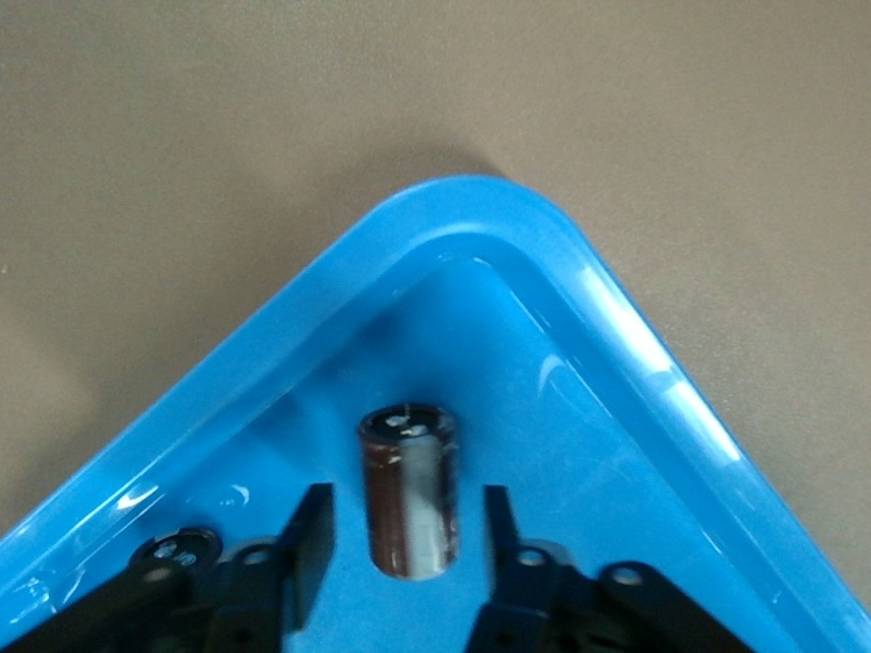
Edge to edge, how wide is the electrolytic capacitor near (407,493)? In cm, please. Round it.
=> 3 centimetres
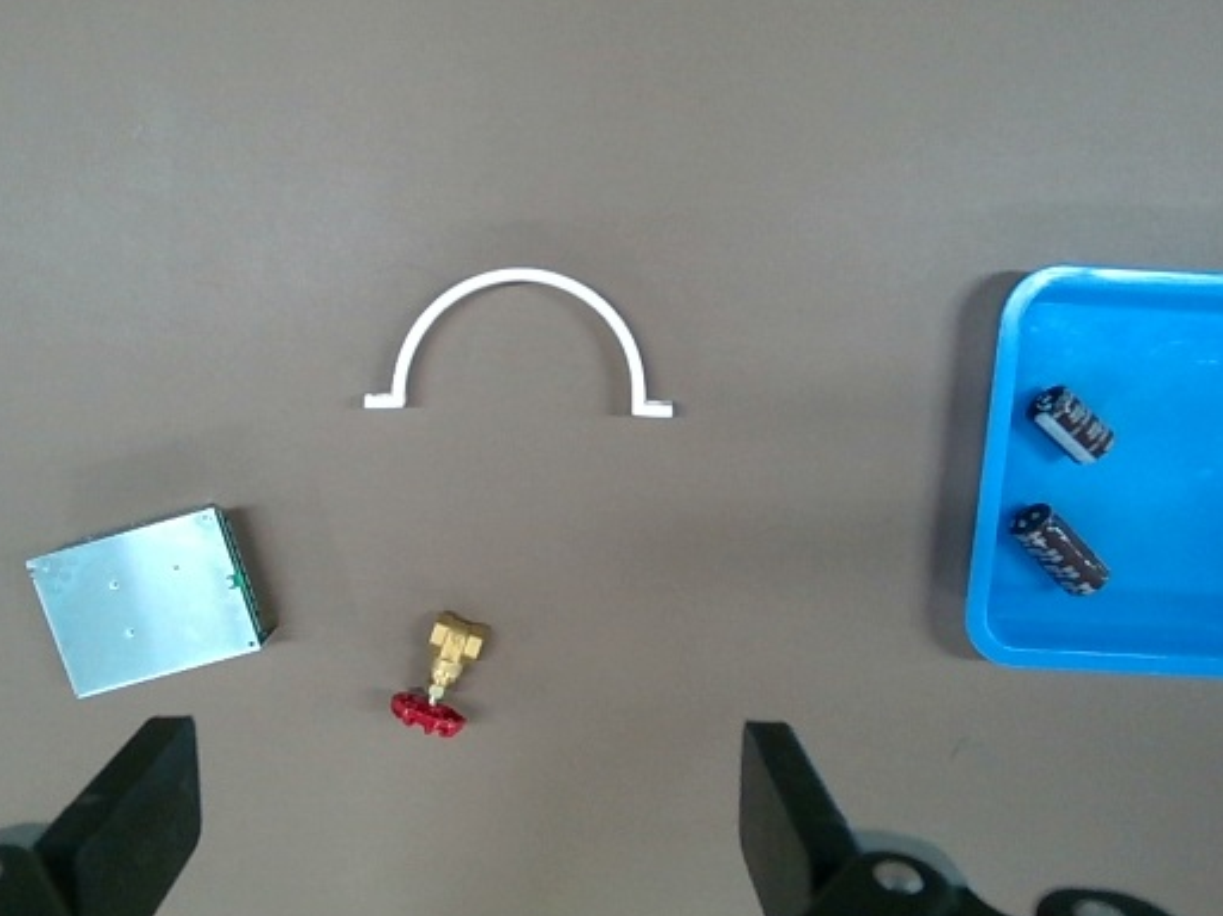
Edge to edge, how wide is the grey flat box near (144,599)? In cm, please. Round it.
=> 14 centimetres
